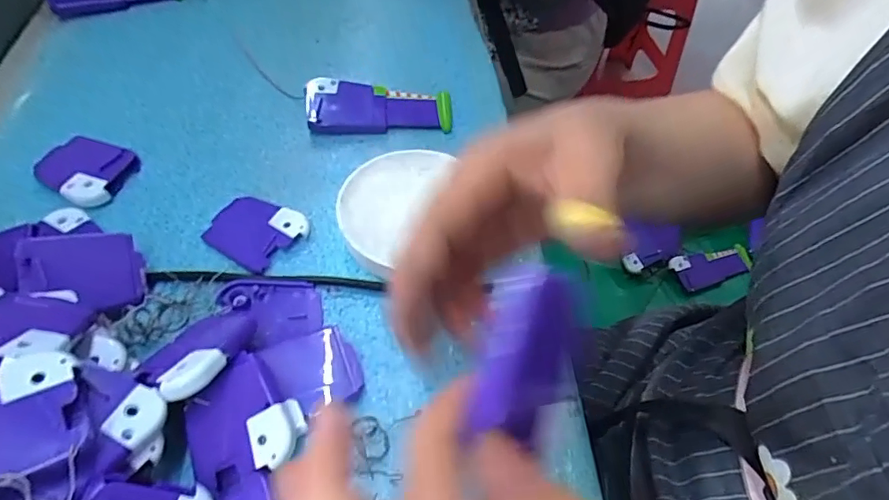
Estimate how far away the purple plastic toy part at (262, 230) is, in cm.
34.8
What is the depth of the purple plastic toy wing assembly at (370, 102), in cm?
42.4
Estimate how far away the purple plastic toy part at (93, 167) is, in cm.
36.7
